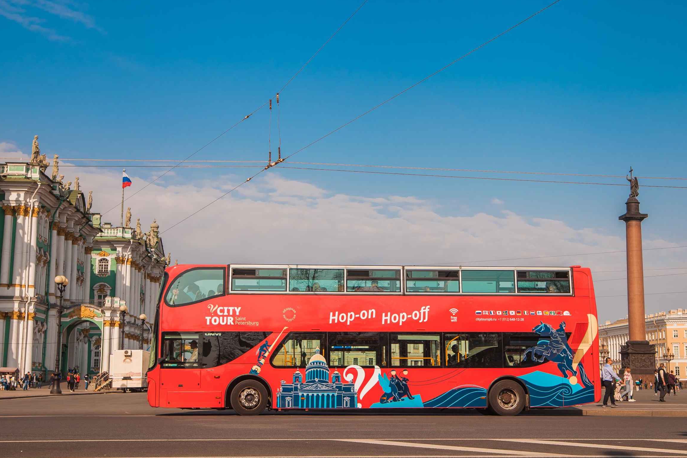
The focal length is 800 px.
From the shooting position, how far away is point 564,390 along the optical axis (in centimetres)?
2190

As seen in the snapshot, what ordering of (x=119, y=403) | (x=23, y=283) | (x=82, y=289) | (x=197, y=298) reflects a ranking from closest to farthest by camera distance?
(x=197, y=298)
(x=119, y=403)
(x=23, y=283)
(x=82, y=289)

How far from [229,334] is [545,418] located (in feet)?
27.8

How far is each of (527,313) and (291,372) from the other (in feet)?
21.6

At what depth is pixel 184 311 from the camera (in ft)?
69.9

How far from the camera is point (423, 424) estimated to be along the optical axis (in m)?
17.6

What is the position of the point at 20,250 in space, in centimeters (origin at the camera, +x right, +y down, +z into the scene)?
(-2362, 155, 5909)

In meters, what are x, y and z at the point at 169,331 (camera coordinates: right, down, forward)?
(-4.60, 2.71, 21.22)

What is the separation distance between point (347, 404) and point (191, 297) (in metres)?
5.05

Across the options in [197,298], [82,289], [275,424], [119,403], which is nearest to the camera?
[275,424]

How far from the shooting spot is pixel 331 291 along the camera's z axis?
21.7 meters

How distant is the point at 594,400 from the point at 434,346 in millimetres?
4649

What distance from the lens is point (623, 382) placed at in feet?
116

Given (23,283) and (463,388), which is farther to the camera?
(23,283)

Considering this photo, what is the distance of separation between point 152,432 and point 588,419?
37.1 feet

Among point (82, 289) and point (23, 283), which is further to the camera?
point (82, 289)

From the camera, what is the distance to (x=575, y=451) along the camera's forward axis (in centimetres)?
1180

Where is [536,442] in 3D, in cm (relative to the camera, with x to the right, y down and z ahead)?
(317, 350, 1316)

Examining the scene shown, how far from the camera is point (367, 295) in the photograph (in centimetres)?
2175

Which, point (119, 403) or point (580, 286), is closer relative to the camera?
point (580, 286)

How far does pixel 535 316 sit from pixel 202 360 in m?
9.05

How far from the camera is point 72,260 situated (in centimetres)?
7393

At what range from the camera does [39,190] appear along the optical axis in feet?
197
